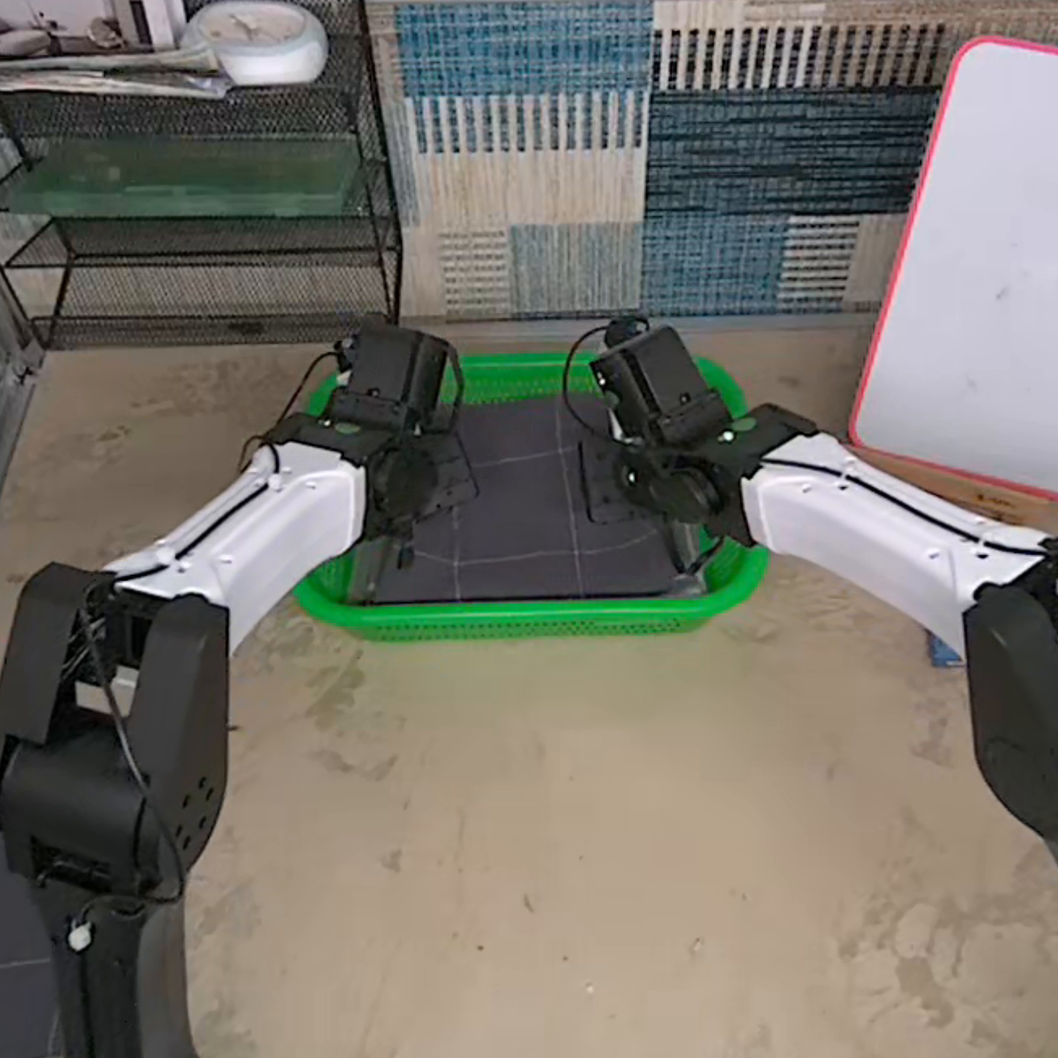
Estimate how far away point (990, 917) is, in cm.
86.6
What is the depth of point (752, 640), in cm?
100.6
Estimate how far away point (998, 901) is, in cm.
87.5
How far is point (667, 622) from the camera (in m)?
0.97
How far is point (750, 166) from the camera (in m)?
1.13
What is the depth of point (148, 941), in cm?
57.4
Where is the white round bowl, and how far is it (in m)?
(257, 43), 0.910 m
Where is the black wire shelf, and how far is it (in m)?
(258, 215), 0.948 m
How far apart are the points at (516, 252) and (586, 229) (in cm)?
7.3
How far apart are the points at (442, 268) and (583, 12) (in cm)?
30.1
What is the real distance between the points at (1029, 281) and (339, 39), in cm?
56.9
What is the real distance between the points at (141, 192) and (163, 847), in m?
0.58
